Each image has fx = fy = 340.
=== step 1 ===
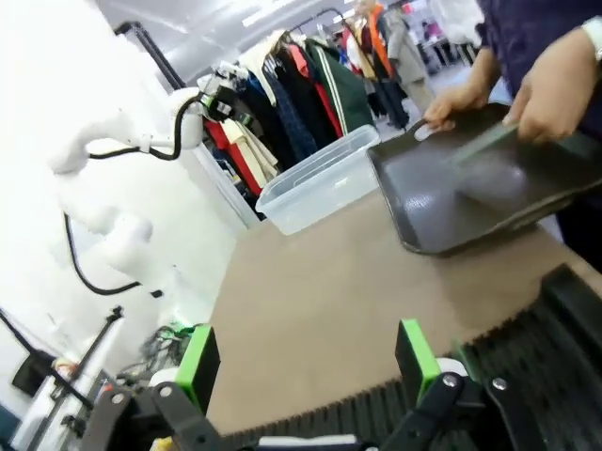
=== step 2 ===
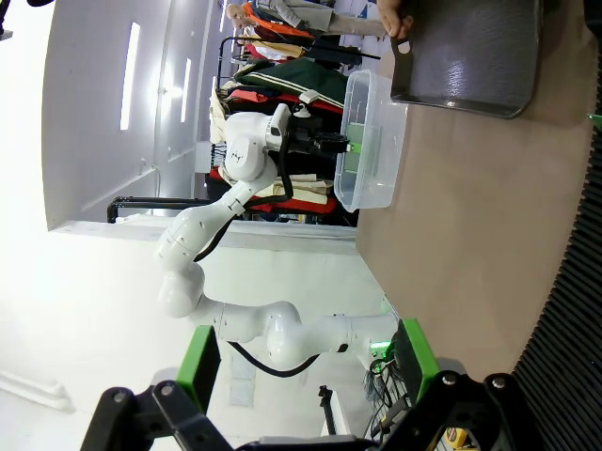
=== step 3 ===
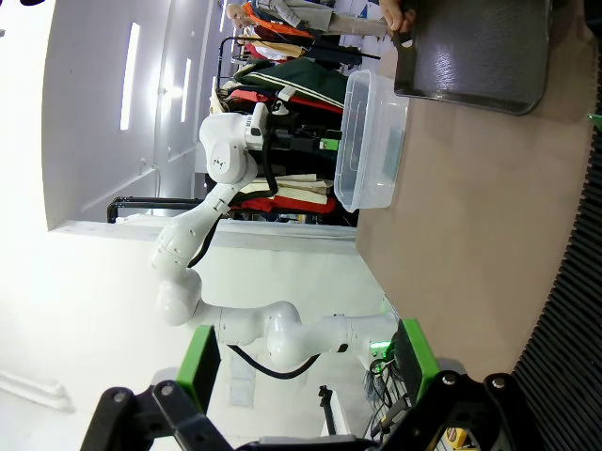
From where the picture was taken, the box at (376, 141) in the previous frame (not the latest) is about 0.69 m away.
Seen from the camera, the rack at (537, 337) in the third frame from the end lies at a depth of 0.24 m.
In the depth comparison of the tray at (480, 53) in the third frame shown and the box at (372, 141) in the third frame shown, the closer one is the tray.
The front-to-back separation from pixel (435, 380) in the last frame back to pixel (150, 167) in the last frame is 3.81 m.
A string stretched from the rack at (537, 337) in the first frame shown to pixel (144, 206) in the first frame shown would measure 2.08 m.
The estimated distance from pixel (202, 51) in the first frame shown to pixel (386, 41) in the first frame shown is 3.08 m.
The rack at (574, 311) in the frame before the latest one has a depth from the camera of 0.25 m.
